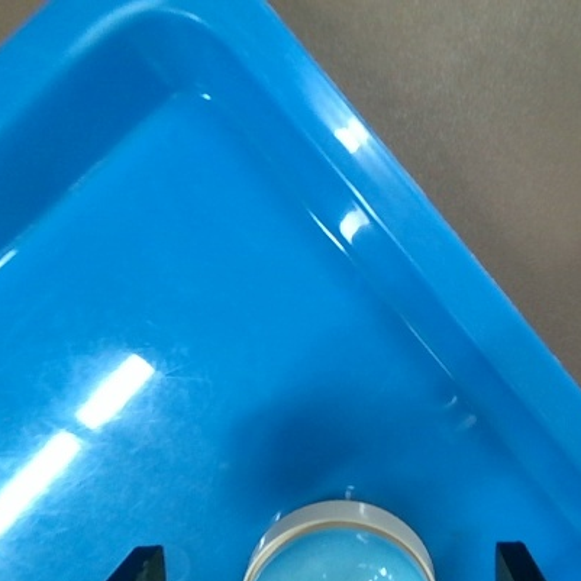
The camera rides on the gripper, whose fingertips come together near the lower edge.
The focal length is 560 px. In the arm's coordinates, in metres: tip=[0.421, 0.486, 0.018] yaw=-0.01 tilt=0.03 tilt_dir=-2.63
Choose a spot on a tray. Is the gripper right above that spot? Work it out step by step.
Tray: pixel (194, 318)
Going straight down, the gripper lands at: (329, 554)
Gap right in the picture ≈ -0.043 m
Gap up in the picture ≈ 0.068 m
Picture right, in the arm's axes = (cos(yaw), sin(yaw)) = (cos(-0.01), sin(-0.01)) = (1.000, -0.010)
Picture up, in the arm's axes = (-sin(yaw), cos(yaw)) = (0.010, 1.000)
Move = gap right × picture right + gap up × picture up = -0.043 × (1.000, -0.010) + 0.068 × (0.010, 1.000) = (-0.042, 0.068) m
Target = tip + move = (0.421, 0.486) + (-0.042, 0.068) = (0.379, 0.554) m
Distance to move = √((-0.042)² + 0.068²) = 0.080 m
Lined up (within 0.02 m)? 0.080 ≥ 0.02, so no
